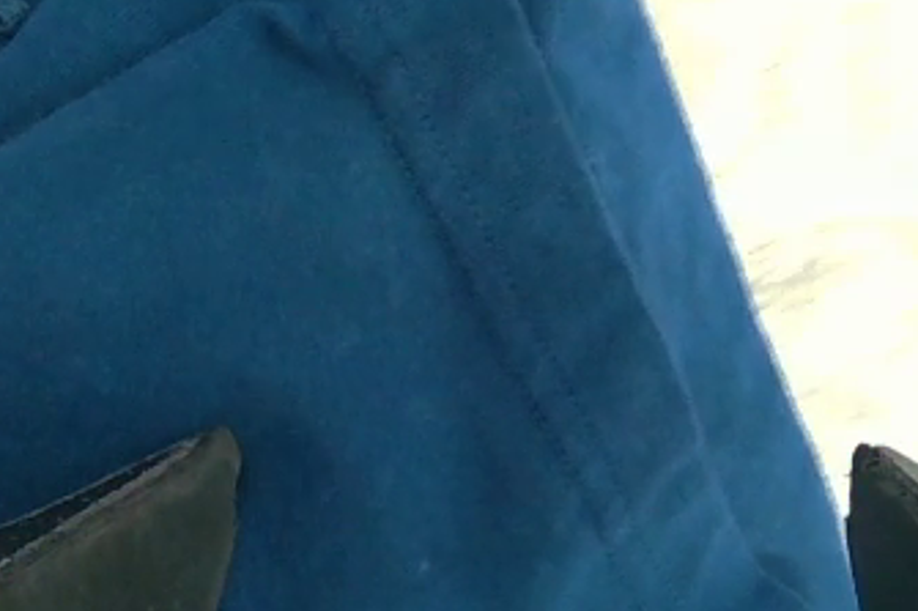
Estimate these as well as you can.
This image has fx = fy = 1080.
approach-axis distance from the jaw tips to the blue cloth near (324, 173): 2.9 cm
the blue cloth near (324, 173) side relative to gripper (left/right): left
